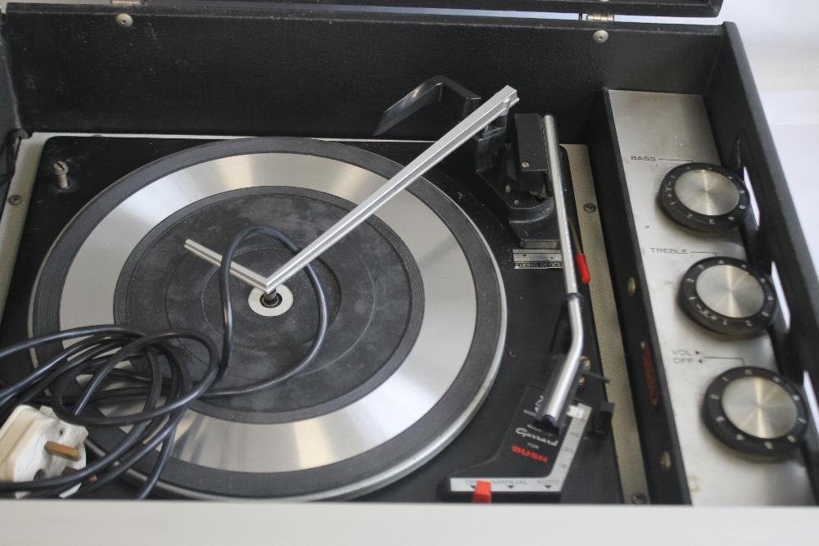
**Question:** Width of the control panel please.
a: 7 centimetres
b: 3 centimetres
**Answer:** a: 7 centimetres

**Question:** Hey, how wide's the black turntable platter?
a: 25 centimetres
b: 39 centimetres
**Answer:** a: 25 centimetres

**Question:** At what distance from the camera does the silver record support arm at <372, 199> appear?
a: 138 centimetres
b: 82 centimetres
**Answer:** b: 82 centimetres

